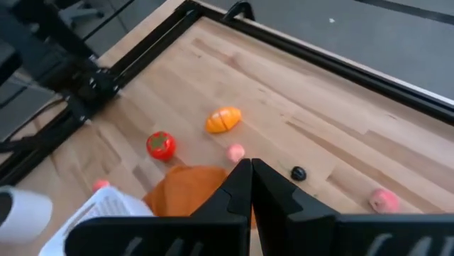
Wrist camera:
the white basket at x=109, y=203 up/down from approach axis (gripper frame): Down 18.5 cm
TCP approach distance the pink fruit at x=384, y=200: 17.3 cm
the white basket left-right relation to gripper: Left
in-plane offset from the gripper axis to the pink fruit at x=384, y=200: Right 20.7 cm / down 15.4 cm
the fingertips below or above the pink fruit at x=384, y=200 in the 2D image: Above
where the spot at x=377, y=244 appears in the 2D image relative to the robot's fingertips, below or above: Below
